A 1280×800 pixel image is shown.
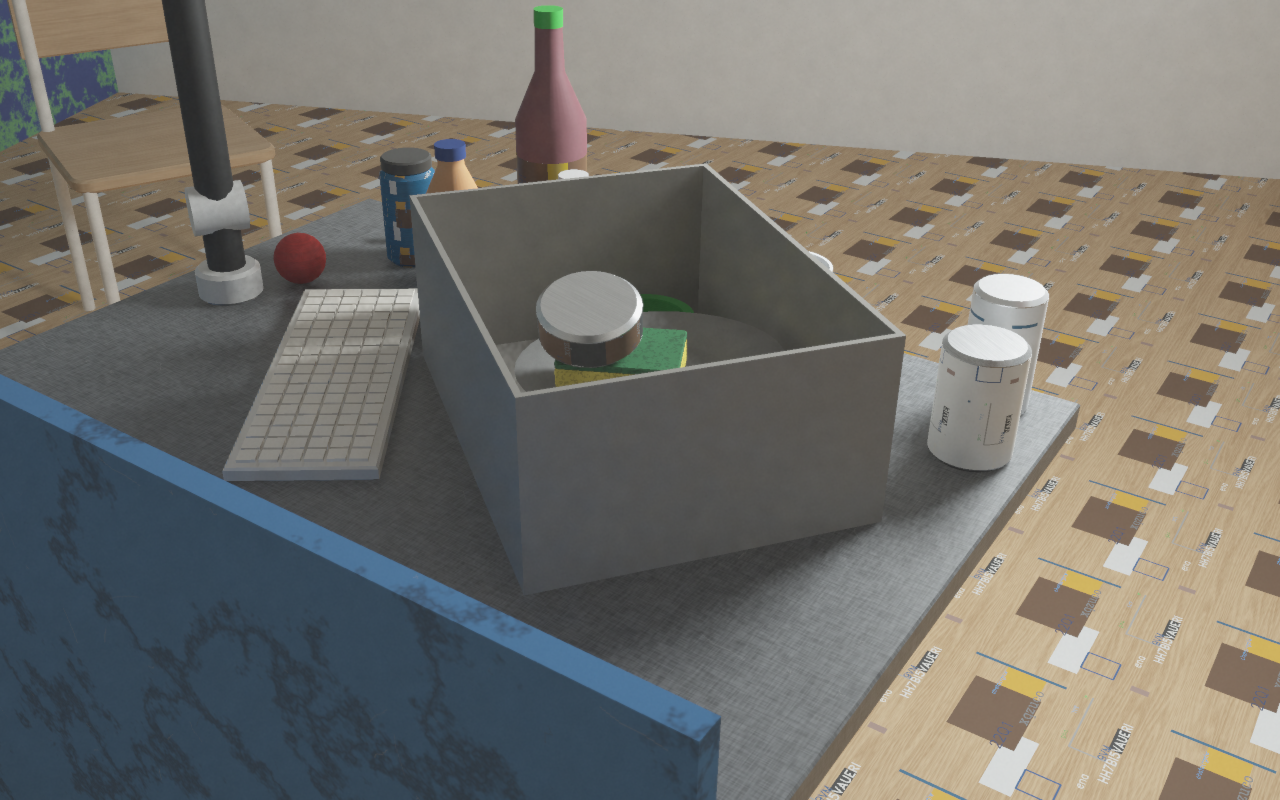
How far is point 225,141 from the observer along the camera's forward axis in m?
1.29

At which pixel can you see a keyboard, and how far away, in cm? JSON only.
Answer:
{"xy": [330, 389], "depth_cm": 116.1}

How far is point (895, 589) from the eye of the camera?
37.09 inches

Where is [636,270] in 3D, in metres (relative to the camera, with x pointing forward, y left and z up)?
(1.285, 0.004, 0.133)

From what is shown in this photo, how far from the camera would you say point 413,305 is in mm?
1325

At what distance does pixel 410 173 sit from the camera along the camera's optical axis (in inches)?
54.49

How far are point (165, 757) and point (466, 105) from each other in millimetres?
3802

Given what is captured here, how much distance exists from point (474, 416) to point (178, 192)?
124.85 inches

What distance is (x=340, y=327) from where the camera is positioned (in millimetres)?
1272

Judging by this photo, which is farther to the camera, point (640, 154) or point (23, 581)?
point (640, 154)

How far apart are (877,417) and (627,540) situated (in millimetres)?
215

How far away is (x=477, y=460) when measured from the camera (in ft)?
3.40

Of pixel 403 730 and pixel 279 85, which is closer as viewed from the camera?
pixel 403 730

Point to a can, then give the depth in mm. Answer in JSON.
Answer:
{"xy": [589, 319], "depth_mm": 980}

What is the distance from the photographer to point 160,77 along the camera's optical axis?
15.367ft

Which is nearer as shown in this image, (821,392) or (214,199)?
(821,392)

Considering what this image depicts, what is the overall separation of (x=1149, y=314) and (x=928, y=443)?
7.644 ft

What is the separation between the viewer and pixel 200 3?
3.969ft

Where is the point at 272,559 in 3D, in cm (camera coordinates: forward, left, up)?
(73.3, 21.6, -9.4)
